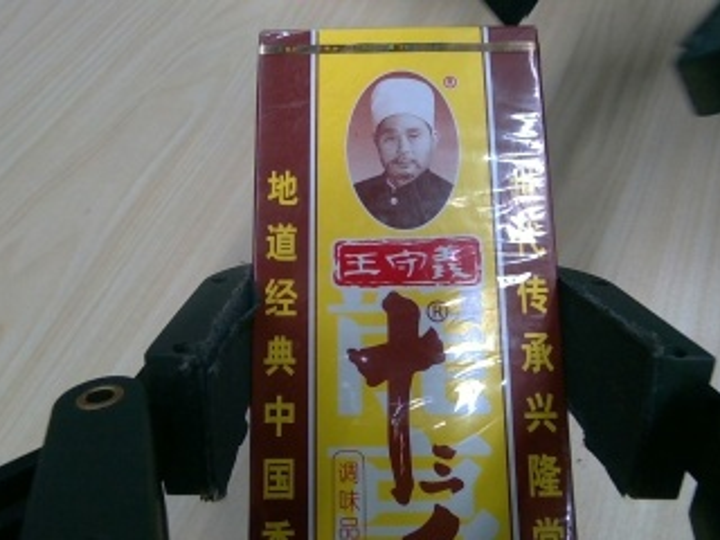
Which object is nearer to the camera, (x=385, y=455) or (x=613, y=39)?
(x=385, y=455)

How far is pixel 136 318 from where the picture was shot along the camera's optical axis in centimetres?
17.1

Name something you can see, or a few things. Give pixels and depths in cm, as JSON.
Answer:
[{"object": "red-and-yellow box", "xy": [401, 280], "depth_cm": 8.2}]

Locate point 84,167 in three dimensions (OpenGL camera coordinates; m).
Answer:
(-0.118, 0.044, -0.207)

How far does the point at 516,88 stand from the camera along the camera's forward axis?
0.283 feet

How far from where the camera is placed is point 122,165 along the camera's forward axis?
0.674ft

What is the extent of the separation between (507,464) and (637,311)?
3.1cm

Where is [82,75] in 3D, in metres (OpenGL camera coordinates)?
(-0.136, 0.095, -0.236)

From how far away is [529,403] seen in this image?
3.12 inches

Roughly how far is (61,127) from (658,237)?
25.1 cm

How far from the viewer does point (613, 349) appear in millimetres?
72

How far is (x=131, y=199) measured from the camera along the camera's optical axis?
19.6 centimetres

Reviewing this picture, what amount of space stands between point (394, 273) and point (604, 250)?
115 millimetres

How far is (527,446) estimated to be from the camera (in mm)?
78

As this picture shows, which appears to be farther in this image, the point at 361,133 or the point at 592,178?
the point at 592,178

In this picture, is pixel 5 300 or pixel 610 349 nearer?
pixel 610 349

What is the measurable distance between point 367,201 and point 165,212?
0.437 feet

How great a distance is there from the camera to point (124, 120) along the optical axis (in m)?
0.219
